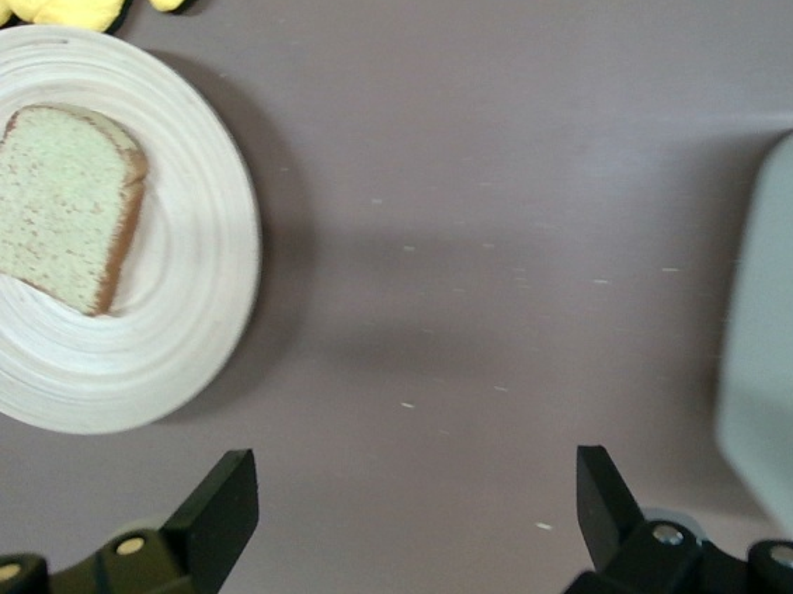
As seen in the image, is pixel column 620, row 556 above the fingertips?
No.
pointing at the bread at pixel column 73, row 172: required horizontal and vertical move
It needs 26.6 centimeters left and 9.6 centimeters up.
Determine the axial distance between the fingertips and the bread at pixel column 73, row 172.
24.8 centimeters more.
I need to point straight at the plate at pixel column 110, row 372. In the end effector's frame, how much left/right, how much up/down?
To center the plate at pixel column 110, row 372 on the tool axis, the gripper moves 25.9 centimeters left and 6.1 centimeters down.
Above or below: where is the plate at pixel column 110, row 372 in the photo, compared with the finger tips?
The plate at pixel column 110, row 372 appears above the finger tips in the photo.
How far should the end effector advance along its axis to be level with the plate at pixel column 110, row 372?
About 26.2 centimeters along the axis.
